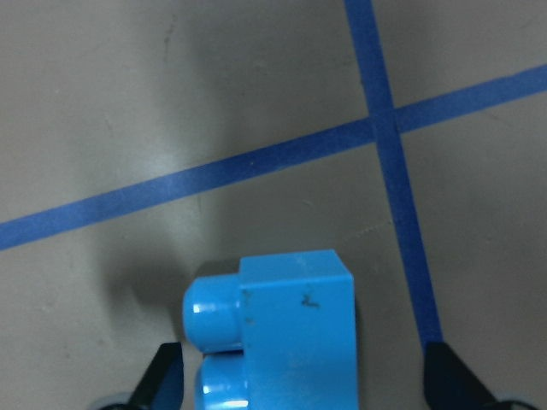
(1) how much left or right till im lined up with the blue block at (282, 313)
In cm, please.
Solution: 1.0 cm left
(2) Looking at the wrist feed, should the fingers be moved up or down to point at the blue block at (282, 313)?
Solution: up
